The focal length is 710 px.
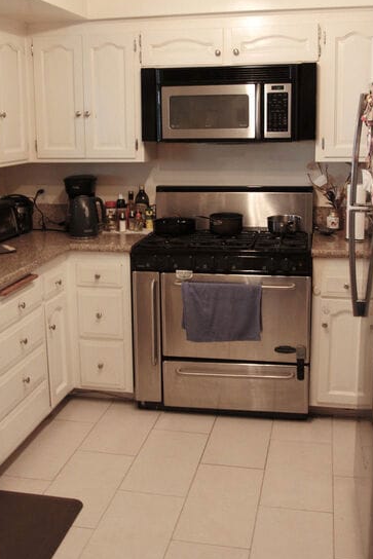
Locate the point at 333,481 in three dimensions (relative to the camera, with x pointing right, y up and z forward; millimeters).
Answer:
(635, -873, 3110)

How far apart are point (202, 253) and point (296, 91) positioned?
3.17ft

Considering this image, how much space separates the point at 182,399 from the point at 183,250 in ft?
2.62

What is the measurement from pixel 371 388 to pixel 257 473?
98 cm

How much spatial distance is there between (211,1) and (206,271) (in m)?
1.42

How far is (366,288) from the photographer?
8.35 ft

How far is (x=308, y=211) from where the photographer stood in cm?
396

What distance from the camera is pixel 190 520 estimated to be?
9.24 ft

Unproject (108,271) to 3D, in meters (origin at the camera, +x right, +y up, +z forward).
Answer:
(-0.42, 0.04, 3.75)

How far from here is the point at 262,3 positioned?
11.9 feet

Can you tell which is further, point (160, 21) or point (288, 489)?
point (160, 21)

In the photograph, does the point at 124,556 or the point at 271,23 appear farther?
the point at 271,23

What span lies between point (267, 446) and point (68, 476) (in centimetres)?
96

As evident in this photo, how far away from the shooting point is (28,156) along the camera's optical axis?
13.0 ft

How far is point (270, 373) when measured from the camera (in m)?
3.66

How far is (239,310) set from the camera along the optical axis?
3556 mm

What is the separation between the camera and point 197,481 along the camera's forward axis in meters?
3.11

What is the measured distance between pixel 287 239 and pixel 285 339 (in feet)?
1.71

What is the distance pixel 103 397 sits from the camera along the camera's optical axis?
13.1 ft

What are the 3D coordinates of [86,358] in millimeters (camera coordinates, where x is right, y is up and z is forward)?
(-549, -432, 3892)
